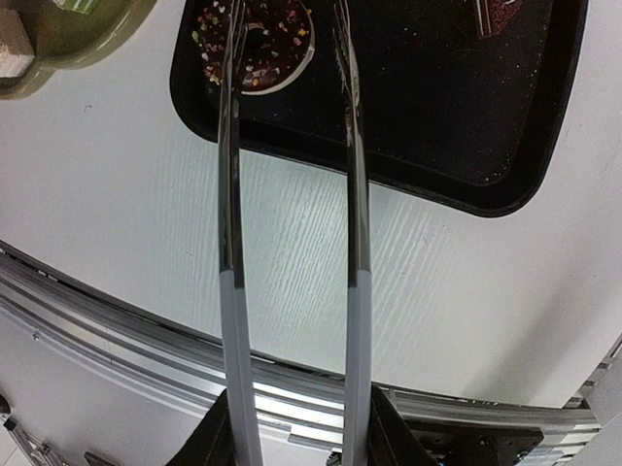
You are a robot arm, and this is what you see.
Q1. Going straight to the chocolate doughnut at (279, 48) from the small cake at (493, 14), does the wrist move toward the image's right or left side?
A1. left

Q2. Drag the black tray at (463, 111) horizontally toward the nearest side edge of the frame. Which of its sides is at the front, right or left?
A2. right

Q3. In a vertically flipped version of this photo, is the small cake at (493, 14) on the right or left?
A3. right

